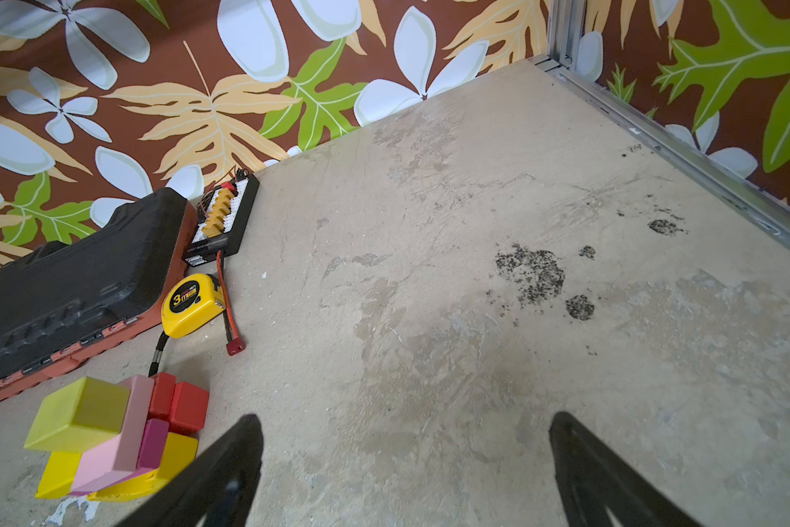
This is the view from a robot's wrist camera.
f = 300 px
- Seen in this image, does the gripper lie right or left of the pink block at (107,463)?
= right
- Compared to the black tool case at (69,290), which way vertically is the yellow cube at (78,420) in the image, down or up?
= down
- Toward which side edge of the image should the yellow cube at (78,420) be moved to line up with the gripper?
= right
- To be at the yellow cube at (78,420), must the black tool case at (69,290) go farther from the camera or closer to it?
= closer
